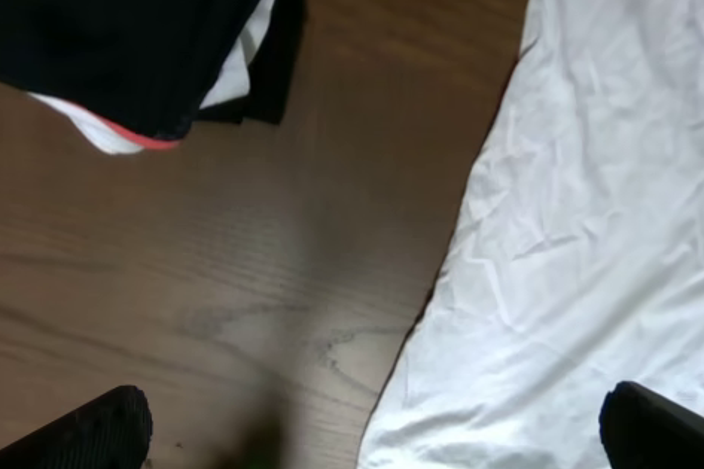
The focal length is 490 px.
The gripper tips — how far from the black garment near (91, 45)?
23.2 centimeters
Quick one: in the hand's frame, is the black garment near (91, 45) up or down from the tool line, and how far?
up by 5.5 centimeters
